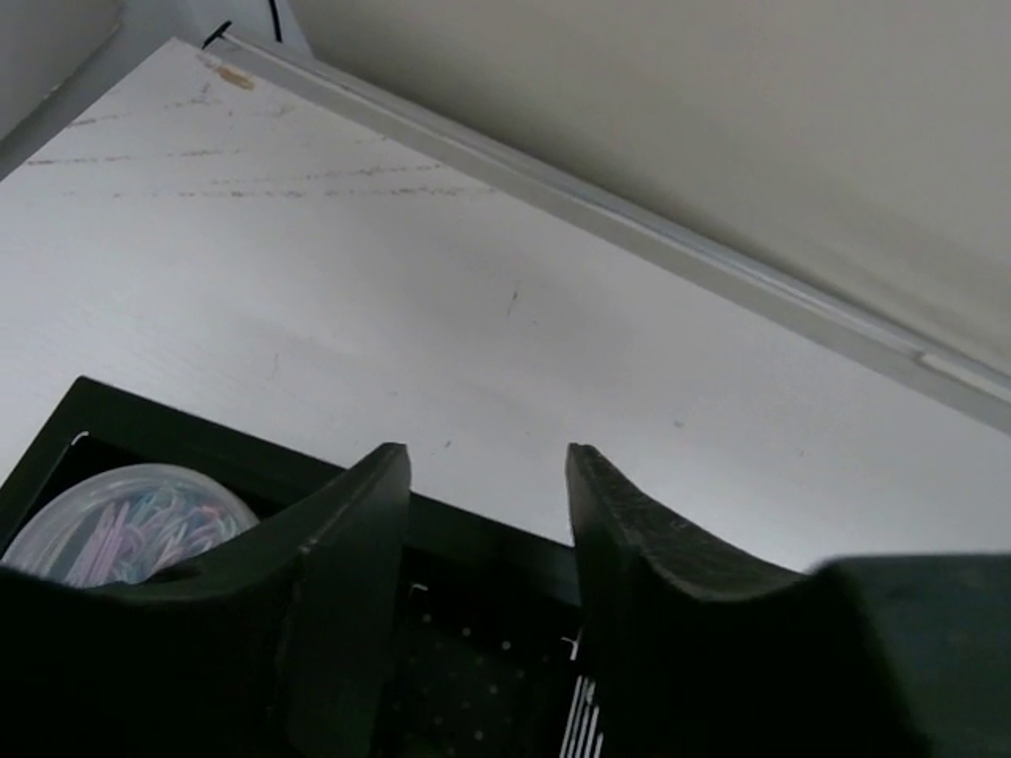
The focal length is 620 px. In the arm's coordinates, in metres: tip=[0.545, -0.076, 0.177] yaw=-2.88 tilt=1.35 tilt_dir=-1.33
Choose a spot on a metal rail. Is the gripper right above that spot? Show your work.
Metal rail: at (680, 253)
Spot straight below the gripper: (461, 569)
Offset right in the picture: about 0.128 m
Offset up in the picture: about 0.191 m
Picture right, in the arm's axes = (cos(yaw), sin(yaw)) = (cos(-2.88), sin(-2.88)) = (-0.966, -0.259)
Picture up, in the arm's axes = (-sin(yaw), cos(yaw)) = (0.259, -0.966)
Move = offset right * picture right + offset up * picture up = 0.128 * (-0.966, -0.259) + 0.191 * (0.259, -0.966) = (-0.074, -0.218) m
New position = tip + move = (0.545, -0.076) + (-0.074, -0.218) = (0.471, -0.294) m
Distance to move = sqrt((-0.074)^2 + (-0.218)^2) = 0.230 m
Lined up (within 0.02 m)? 0.230 >= 0.02, so no
